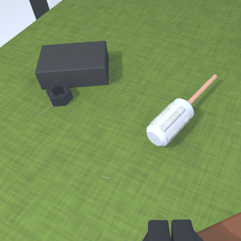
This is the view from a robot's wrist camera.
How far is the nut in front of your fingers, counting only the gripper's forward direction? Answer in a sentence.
Along the tool axis, the nut sits beyond the tool tip by 163 mm.
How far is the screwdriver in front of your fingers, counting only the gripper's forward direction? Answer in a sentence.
Along the tool axis, the screwdriver sits beyond the tool tip by 110 mm.
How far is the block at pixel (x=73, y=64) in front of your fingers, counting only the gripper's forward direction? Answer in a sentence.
Along the tool axis, the block at pixel (x=73, y=64) sits beyond the tool tip by 165 mm.
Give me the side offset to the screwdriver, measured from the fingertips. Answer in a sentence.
To line the gripper up with the screwdriver, it needs to move 13 mm right.
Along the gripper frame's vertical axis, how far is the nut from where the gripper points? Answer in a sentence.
In the eye-in-hand camera, the up/down gap between the gripper's aim and the nut is 31 mm up.
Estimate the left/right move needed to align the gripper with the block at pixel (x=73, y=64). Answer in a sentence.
The horizontal offset in the image from the tool tip to the block at pixel (x=73, y=64) is 73 mm left.
